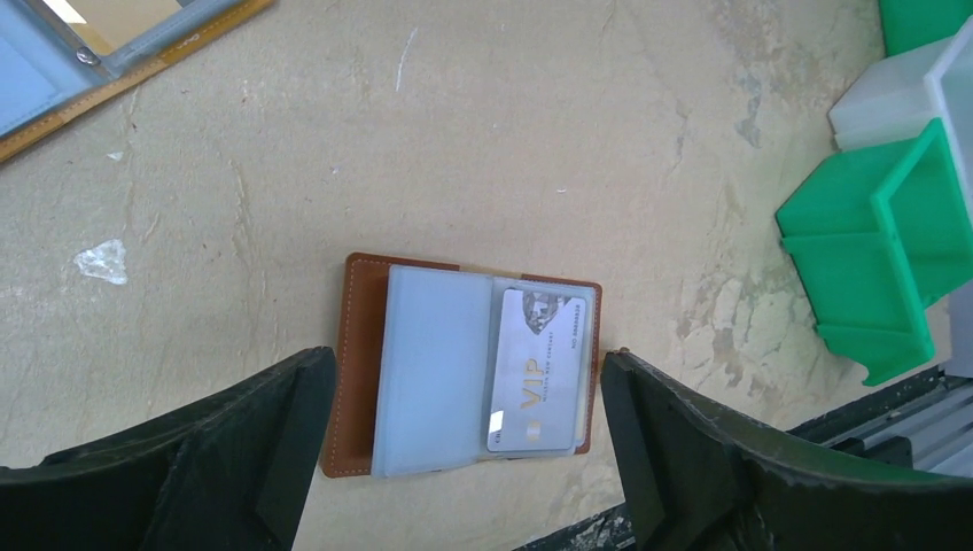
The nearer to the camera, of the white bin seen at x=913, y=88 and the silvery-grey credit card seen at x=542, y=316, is the silvery-grey credit card.
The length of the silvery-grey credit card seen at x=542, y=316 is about 3 inches.
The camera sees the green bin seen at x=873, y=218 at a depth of 13 inches.
